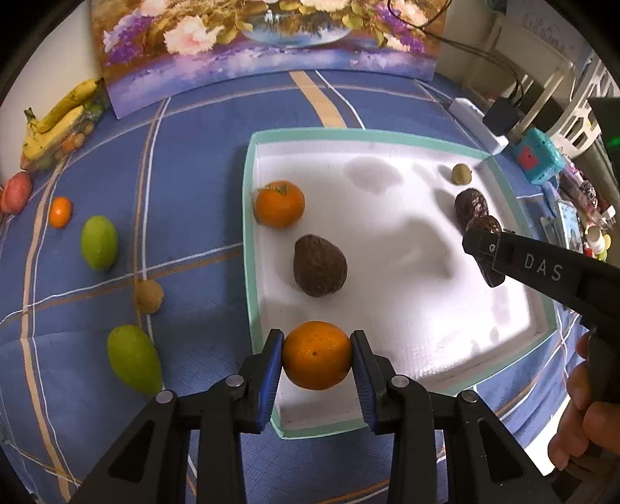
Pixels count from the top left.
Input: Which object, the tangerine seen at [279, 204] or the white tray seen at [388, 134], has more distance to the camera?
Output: The white tray.
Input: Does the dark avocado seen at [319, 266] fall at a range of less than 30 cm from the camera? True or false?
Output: True.
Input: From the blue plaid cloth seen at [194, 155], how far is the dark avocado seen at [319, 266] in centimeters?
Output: 17.8 cm.
